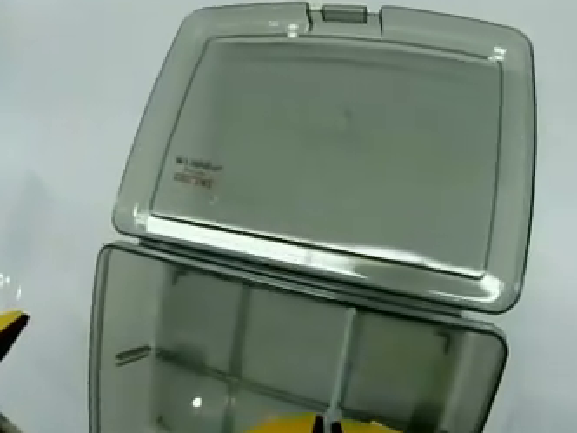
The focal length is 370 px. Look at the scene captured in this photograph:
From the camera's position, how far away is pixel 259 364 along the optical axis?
164 mm

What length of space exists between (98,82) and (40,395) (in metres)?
0.237

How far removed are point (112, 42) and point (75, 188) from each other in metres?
0.109

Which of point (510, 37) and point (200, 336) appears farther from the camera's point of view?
point (200, 336)

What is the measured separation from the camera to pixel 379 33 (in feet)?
0.466

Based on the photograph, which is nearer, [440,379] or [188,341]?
[440,379]

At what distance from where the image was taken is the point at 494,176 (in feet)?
0.398

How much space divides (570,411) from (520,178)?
118mm

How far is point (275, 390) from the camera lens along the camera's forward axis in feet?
0.526

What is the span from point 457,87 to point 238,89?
0.306 feet

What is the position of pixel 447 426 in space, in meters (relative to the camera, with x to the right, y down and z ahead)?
(0.069, 0.092, 0.131)

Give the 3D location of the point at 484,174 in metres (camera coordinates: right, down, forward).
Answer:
(0.072, -0.017, 0.123)

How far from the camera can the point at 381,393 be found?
146mm

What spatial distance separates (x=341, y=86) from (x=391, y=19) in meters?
0.038

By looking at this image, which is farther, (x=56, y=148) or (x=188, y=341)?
(x=56, y=148)

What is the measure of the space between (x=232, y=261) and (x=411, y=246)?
65mm

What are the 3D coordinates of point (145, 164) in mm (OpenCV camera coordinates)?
(-66, -25, 159)

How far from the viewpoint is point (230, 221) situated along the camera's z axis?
14.5cm

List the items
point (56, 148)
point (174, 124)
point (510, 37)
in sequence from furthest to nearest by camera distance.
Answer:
point (56, 148)
point (174, 124)
point (510, 37)

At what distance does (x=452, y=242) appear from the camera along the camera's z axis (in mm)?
121

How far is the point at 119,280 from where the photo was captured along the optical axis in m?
0.151

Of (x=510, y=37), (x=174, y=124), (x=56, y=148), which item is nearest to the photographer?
(x=510, y=37)

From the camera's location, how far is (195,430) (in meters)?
0.170
